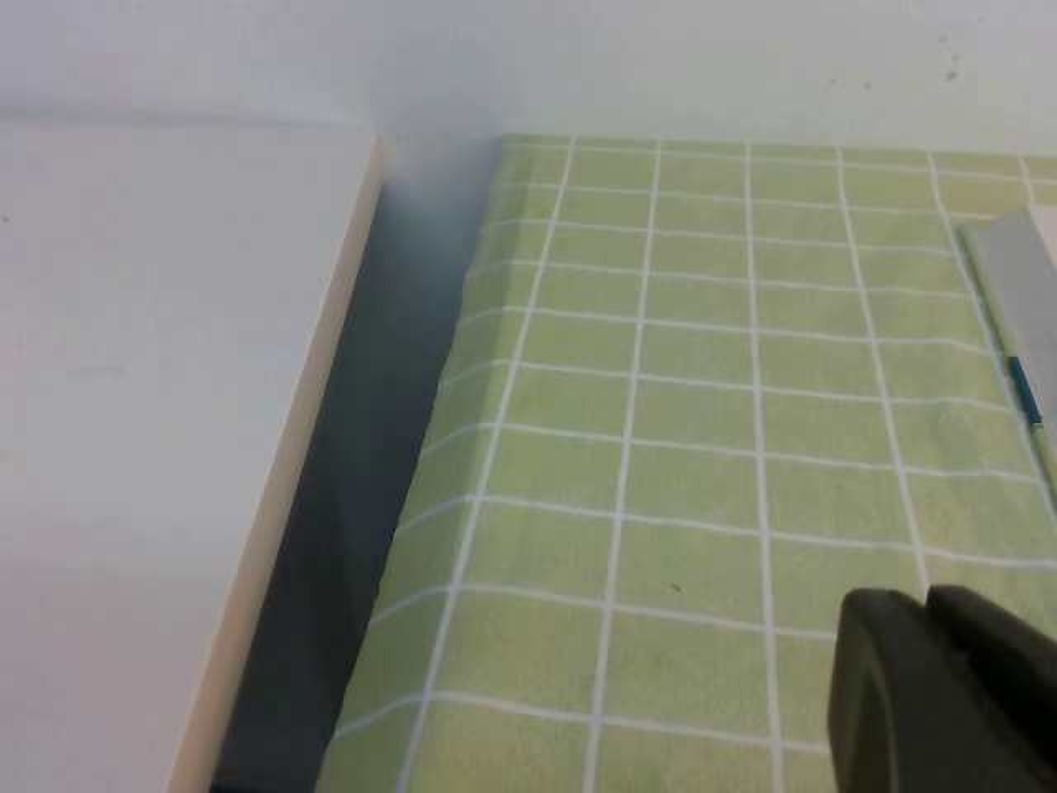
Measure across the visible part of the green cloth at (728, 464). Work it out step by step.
True size ≈ 21.0 cm
Edge pixels: (420, 464), (1036, 464)
Size in pixels = 1036 − 420 = 616 px
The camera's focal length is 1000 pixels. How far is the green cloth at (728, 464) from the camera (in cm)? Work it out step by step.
Distance from the camera = focal length × true size ÷ size in pixels = 1000 × 21.0 ÷ 616 = 34.1 cm
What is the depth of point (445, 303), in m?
0.60
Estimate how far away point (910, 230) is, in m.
0.46
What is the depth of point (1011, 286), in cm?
41.0
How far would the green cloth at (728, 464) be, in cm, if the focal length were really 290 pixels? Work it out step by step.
Distance from the camera = focal length × true size ÷ size in pixels = 290 × 21.0 ÷ 616 = 9.9 cm
